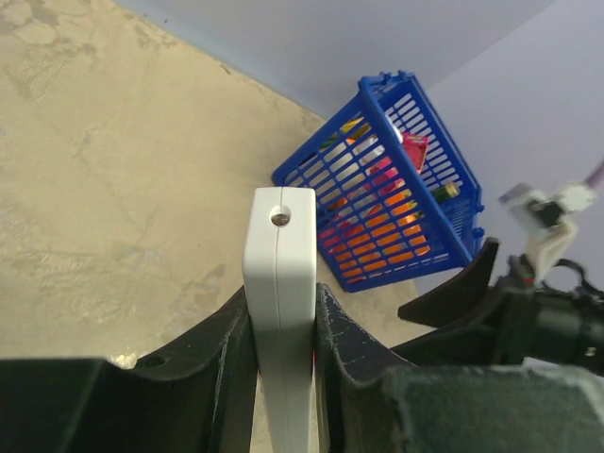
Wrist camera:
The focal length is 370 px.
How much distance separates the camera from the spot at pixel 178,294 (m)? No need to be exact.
0.37 m
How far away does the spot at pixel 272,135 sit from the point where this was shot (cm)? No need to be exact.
63 cm
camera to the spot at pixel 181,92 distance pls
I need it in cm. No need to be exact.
50 cm
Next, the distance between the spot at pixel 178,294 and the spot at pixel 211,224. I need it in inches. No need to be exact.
4 in
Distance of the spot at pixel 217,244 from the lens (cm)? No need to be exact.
43 cm
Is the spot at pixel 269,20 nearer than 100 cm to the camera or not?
yes
